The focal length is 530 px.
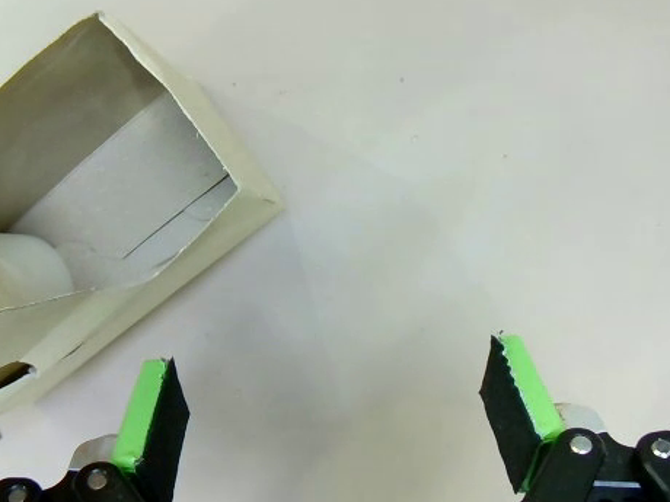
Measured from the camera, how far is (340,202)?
24.1 cm

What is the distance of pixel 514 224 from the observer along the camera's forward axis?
0.768ft

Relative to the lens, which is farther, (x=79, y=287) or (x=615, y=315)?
(x=79, y=287)

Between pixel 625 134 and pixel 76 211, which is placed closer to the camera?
pixel 625 134

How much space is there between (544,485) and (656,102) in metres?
0.23

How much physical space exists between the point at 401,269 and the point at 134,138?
147 millimetres

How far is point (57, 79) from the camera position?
0.18 meters

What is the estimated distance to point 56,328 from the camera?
6.52 inches

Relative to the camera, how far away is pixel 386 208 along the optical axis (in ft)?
0.79

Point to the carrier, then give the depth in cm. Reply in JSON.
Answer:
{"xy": [99, 166], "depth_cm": 25.1}

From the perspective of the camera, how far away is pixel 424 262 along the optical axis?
0.24 metres

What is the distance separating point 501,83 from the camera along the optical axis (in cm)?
23.5

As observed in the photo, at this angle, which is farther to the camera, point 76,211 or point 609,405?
point 76,211

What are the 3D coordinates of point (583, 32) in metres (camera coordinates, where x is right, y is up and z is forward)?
(0.127, 0.109, 0.232)

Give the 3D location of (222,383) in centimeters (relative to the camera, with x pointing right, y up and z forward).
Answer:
(-5.4, -6.4, 24.5)

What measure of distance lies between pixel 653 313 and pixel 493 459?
10.6 cm

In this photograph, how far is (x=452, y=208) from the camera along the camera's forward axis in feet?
0.78

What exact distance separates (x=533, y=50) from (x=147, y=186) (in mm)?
203
